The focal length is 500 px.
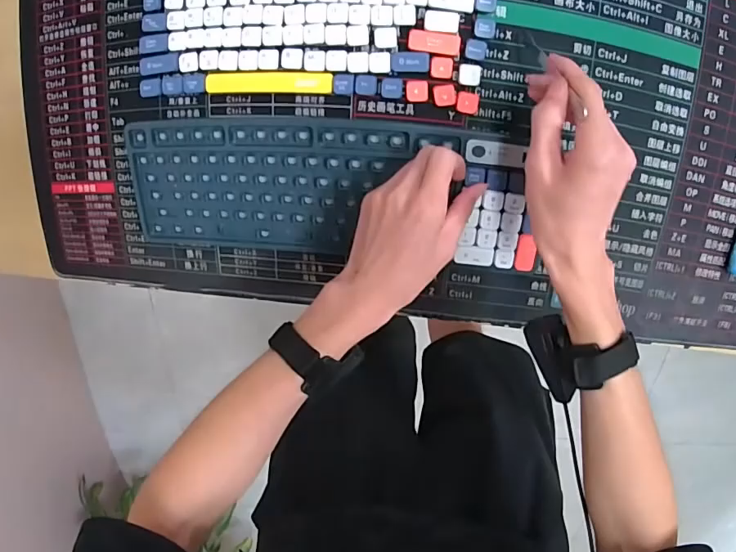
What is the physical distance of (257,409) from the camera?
357 mm

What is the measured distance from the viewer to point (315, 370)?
367 millimetres

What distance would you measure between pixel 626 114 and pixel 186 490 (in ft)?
1.55

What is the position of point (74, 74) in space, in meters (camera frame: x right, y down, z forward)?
(-0.304, -0.217, 0.426)

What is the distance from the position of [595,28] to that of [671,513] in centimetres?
40.0

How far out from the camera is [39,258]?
53.5cm

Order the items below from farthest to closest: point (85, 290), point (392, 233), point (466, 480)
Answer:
point (85, 290)
point (466, 480)
point (392, 233)

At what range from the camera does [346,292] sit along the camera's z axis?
38.8cm

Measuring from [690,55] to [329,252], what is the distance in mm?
389

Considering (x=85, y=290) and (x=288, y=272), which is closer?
(x=288, y=272)

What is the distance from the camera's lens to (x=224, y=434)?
0.35 metres

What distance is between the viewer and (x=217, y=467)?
336mm

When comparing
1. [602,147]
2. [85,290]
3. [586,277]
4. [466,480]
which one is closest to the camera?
[602,147]

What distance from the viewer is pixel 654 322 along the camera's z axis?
46.8 centimetres

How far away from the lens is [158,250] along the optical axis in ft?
1.68

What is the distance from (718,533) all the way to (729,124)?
2061mm

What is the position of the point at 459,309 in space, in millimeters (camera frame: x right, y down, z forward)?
(92, 33, 503)

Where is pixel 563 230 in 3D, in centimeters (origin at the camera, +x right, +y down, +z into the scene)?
(13.0, -3.2, 31.7)

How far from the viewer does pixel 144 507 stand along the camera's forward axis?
1.061ft

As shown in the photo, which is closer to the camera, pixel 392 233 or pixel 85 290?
pixel 392 233

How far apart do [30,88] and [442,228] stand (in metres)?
0.47

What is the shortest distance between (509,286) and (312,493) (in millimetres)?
296

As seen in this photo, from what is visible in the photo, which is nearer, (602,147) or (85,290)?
(602,147)
